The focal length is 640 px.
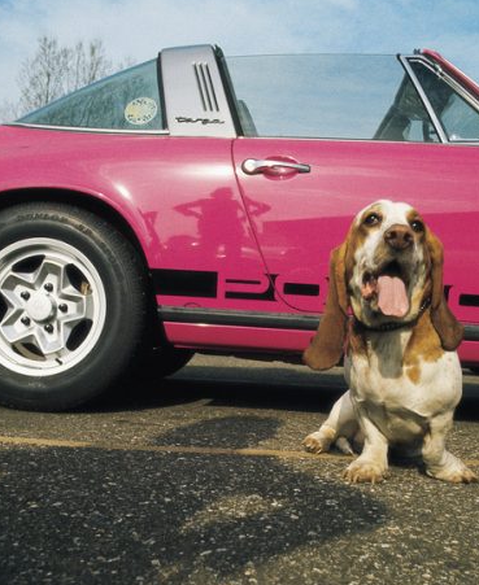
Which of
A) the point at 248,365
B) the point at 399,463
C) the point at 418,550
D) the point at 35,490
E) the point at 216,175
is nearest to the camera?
the point at 418,550

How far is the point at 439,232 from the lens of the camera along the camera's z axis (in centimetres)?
258

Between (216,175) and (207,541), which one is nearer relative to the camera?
(207,541)

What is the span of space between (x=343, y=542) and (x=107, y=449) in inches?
39.9

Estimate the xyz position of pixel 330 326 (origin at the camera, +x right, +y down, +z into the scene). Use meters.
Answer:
(0.30, 0.11, 2.09)

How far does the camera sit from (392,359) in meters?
1.97

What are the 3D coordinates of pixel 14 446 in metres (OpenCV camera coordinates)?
(-0.74, 0.51, 2.16)

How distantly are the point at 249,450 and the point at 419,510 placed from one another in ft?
2.36

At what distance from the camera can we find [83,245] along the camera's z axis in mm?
2727

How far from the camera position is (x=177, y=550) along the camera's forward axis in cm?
139

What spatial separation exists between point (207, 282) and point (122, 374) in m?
0.53

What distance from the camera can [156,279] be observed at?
2.77m

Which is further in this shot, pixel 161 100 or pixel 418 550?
pixel 161 100

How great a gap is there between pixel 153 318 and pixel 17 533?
4.91 ft

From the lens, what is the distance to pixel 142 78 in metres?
3.06

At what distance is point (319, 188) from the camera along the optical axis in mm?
2647

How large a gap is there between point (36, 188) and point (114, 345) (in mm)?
767

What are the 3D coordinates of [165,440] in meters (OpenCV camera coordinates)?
(-0.27, 0.54, 2.39)

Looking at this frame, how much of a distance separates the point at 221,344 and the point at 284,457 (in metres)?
0.71

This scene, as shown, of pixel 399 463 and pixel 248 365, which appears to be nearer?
pixel 399 463

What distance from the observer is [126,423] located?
2.68 metres

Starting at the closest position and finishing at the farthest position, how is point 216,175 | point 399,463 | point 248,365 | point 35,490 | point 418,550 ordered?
point 418,550, point 35,490, point 399,463, point 216,175, point 248,365

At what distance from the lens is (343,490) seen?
1856 millimetres
